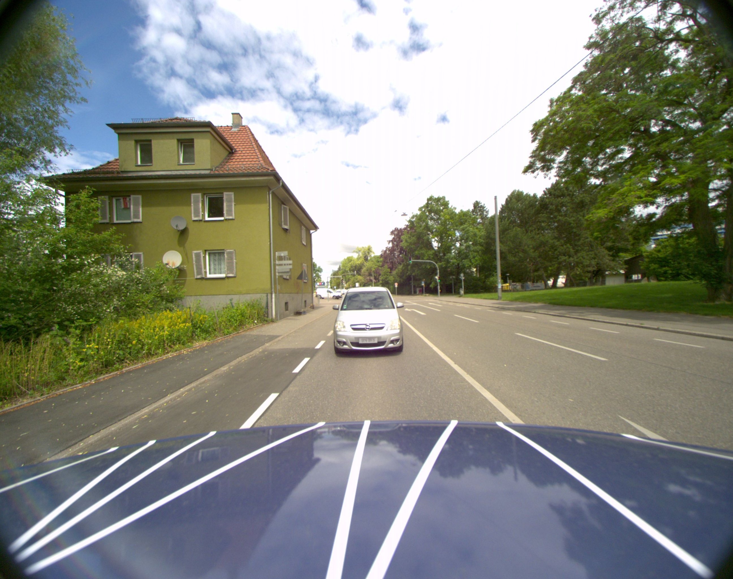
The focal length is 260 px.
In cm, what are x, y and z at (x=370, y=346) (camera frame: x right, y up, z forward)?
(6, -121, 575)

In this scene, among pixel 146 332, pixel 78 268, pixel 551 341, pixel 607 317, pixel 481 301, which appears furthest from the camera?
pixel 481 301

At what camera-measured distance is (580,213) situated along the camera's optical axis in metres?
34.1

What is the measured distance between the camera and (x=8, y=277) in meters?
5.15

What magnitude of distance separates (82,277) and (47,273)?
539 mm

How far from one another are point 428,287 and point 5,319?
5683cm

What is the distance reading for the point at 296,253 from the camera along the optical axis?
16.8m

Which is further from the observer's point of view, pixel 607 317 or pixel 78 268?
pixel 607 317

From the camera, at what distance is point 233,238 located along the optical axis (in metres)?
12.1

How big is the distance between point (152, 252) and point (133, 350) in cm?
894

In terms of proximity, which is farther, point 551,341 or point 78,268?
point 551,341

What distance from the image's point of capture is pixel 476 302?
983 inches

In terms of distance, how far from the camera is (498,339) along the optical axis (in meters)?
7.85

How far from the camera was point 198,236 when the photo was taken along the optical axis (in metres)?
12.2

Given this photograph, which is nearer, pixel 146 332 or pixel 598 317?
pixel 146 332

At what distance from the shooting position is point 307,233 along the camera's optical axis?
65.9ft

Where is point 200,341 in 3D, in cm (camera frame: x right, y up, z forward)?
(-497, -146, 765)

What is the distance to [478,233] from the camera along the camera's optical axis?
42859 mm

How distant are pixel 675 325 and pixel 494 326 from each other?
5.77 meters

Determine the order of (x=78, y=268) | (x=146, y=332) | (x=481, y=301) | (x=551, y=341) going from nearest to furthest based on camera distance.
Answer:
(x=78, y=268) < (x=146, y=332) < (x=551, y=341) < (x=481, y=301)

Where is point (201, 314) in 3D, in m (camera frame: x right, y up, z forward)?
(-5.18, -0.69, 8.01)

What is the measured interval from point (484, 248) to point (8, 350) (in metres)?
46.3

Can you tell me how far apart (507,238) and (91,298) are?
4247cm
